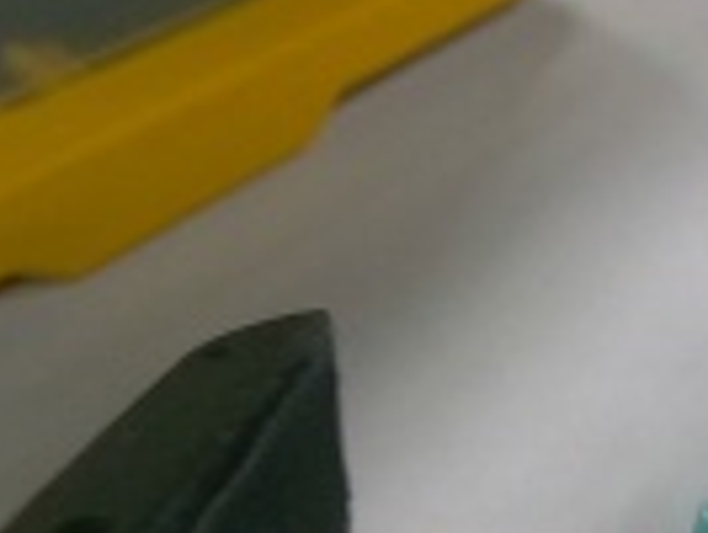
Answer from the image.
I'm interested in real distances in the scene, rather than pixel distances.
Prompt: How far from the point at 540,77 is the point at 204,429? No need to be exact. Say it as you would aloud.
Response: Seventeen centimetres

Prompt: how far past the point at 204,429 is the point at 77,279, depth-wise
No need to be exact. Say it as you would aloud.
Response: Twelve centimetres

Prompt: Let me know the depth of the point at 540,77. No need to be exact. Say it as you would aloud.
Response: Twenty-four centimetres

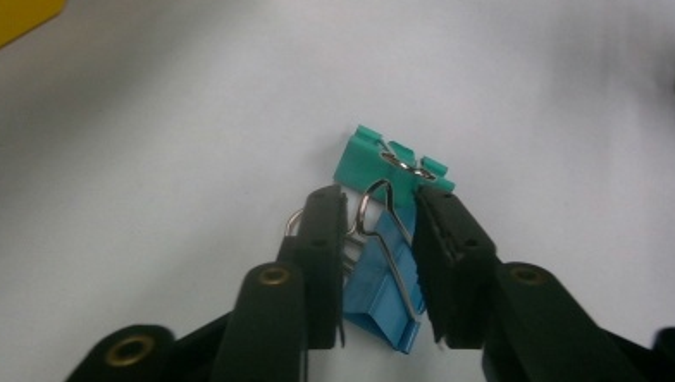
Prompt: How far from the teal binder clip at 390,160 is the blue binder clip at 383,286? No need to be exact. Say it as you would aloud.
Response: Five centimetres

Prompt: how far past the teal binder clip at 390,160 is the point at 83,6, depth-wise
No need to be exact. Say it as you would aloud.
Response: Three centimetres

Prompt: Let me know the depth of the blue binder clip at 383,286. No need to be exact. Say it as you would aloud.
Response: Eleven centimetres

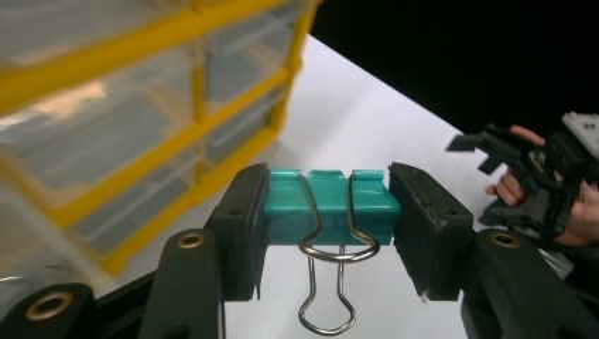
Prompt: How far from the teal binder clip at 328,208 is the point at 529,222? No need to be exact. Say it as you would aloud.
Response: Thirty-one centimetres

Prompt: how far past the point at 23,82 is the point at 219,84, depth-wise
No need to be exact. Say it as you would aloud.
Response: Twelve centimetres

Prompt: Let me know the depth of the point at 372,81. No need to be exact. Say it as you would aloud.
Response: Fifty-six centimetres

